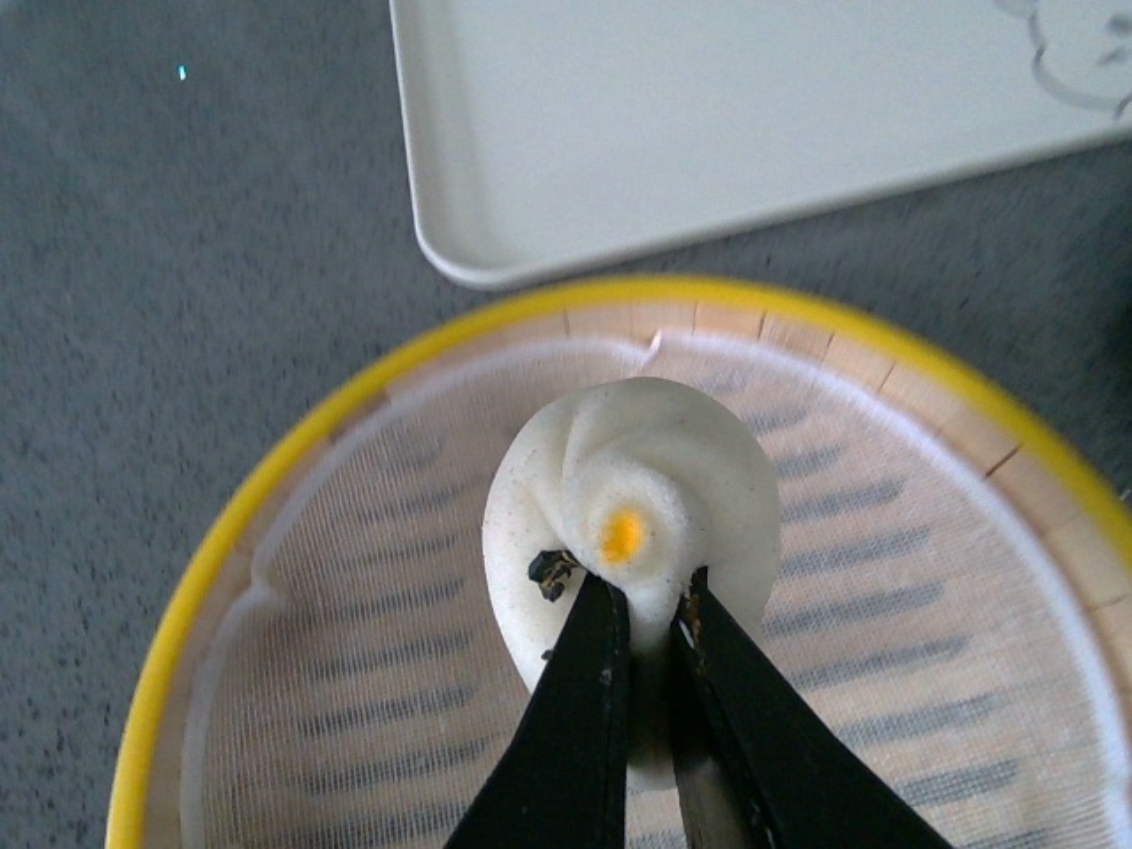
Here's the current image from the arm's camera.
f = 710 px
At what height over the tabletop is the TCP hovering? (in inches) 4.4 in
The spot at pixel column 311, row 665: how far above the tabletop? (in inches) 1.4 in
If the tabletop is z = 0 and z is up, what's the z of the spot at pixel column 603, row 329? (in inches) 1.9 in
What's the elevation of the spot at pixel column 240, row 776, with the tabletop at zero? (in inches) 1.7 in
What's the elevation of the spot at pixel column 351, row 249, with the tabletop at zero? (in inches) 0.0 in
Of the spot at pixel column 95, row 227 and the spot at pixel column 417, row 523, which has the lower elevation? The spot at pixel column 95, row 227
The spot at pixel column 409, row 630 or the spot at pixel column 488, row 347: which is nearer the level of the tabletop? The spot at pixel column 409, row 630
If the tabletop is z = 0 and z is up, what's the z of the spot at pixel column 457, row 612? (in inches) 1.1 in
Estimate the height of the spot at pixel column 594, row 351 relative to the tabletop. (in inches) 1.6 in
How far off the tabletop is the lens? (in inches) 8.3 in
